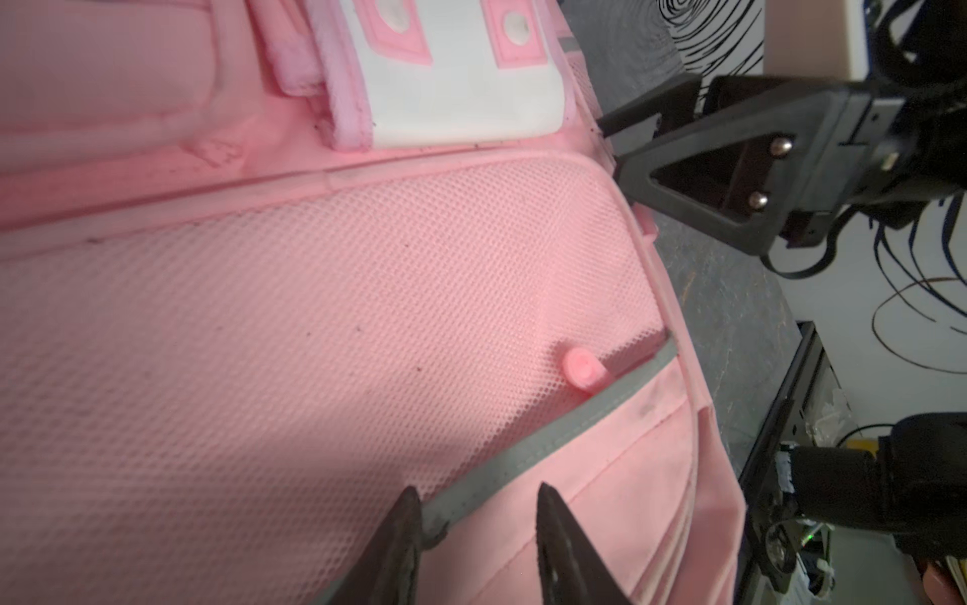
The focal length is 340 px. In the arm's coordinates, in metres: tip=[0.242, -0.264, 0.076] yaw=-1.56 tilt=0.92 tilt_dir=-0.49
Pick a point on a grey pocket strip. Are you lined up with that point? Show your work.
Grey pocket strip: at (549, 437)
Going straight down, the gripper lands at: (463, 498)
Offset right in the image: about 0.031 m
Offset up in the image: about 0.015 m
Image right, in the arm's axes = (cos(yaw), sin(yaw)) = (cos(-1.56), sin(-1.56)) = (0.011, -1.000)
Image up, in the arm's axes = (-sin(yaw), cos(yaw)) = (1.000, 0.011)
Move = offset right * image right + offset up * image up = 0.031 * (0.011, -1.000) + 0.015 * (1.000, 0.011) = (0.015, -0.031) m
New position = tip + move = (0.242, -0.264) + (0.015, -0.031) = (0.257, -0.295) m
Distance to move = sqrt(0.015^2 + (-0.031)^2) = 0.034 m
Lined up (within 0.02 m)? 0.034 >= 0.02, so no
